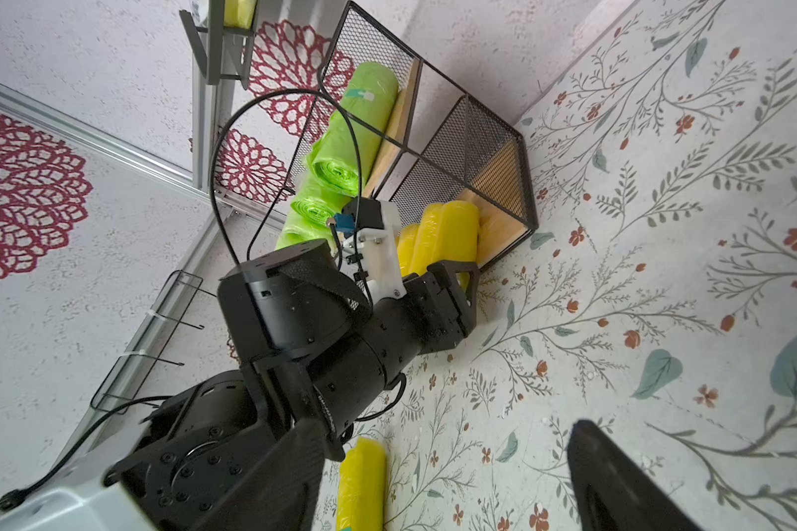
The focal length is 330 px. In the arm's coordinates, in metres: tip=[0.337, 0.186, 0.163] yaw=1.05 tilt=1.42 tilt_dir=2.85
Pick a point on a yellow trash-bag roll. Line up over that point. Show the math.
Yellow trash-bag roll: at (361, 500)
Going straight down, the gripper lands at: (730, 518)
Offset right in the picture ~ -0.336 m
Offset up in the picture ~ 0.065 m
Picture right, in the arm's axes = (cos(yaw), sin(yaw)) = (cos(1.05), sin(1.05)) = (0.498, 0.867)
Picture up, in the arm's axes = (-sin(yaw), cos(yaw)) = (-0.867, 0.498)
Move = offset right * picture right + offset up * picture up = -0.336 * (0.498, 0.867) + 0.065 * (-0.867, 0.498) = (-0.224, -0.259) m
New position = tip + move = (0.337, 0.186) + (-0.224, -0.259) = (0.113, -0.073) m
Length of the move = sqrt((-0.224)**2 + (-0.259)**2) = 0.342 m
Lined up before moving (within 0.02 m)? 0.342 >= 0.02, so no
